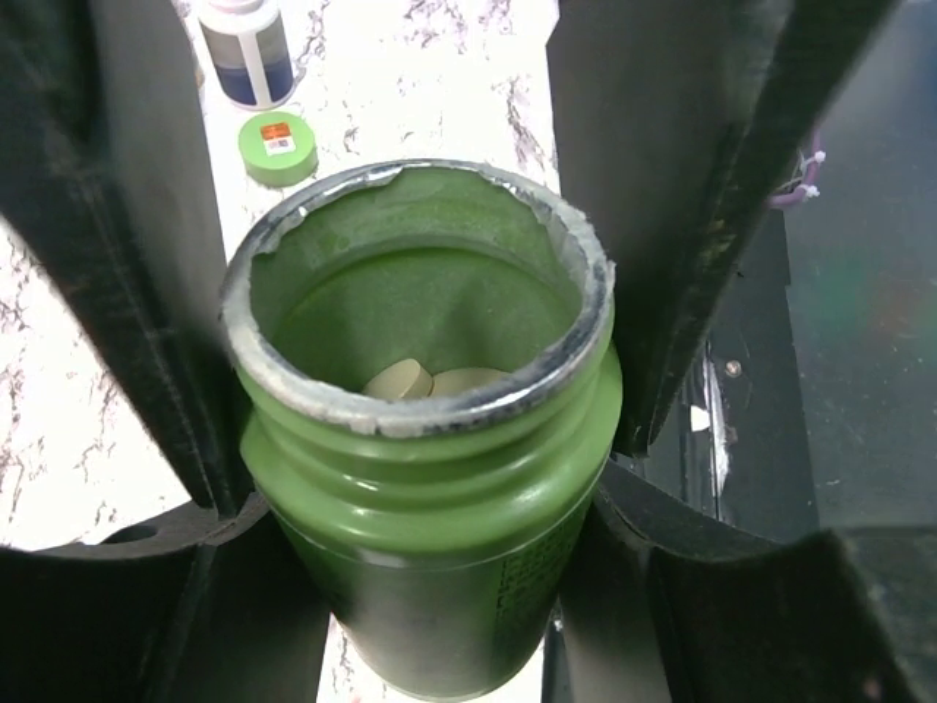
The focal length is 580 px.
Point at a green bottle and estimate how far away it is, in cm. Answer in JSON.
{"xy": [431, 513], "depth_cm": 5.7}
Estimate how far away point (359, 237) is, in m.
0.078
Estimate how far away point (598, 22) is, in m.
0.073
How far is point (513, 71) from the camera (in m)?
0.449
